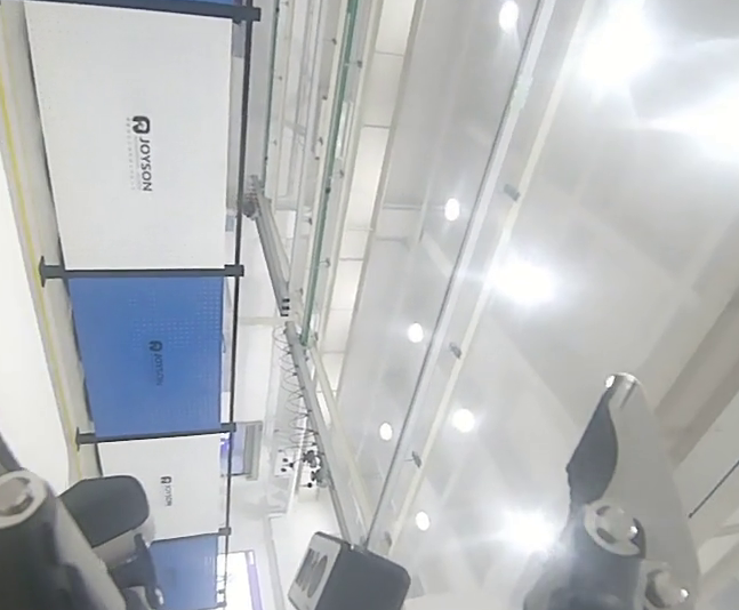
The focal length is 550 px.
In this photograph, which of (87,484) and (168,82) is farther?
(168,82)

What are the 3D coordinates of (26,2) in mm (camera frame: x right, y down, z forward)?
(-1542, -1369, 2400)

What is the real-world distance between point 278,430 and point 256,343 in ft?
4.330

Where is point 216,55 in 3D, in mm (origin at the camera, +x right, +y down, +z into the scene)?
(-746, -1215, 2699)

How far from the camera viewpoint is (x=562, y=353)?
5.606m

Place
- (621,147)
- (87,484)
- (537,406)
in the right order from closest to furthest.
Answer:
(87,484) → (621,147) → (537,406)

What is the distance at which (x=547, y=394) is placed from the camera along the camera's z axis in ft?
19.078

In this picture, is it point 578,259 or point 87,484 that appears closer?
point 87,484

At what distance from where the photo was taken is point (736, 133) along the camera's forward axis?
13.213 feet

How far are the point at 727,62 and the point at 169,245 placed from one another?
12.833 ft

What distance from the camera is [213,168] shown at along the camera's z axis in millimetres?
3012

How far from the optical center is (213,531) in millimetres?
4818

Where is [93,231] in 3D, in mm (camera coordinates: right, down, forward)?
(-1573, -426, 3038)

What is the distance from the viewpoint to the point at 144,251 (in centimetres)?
318.0

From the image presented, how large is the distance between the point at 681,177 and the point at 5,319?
4880 mm

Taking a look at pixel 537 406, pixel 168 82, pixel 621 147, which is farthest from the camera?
pixel 537 406

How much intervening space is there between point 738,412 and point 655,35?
3.319 metres

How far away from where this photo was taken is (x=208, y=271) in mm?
3364

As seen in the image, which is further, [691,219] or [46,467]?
[691,219]

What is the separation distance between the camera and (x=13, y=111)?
263.8 cm

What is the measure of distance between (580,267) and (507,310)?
99.5 centimetres

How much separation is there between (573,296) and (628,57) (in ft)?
6.693

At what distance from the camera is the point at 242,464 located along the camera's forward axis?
7788 millimetres
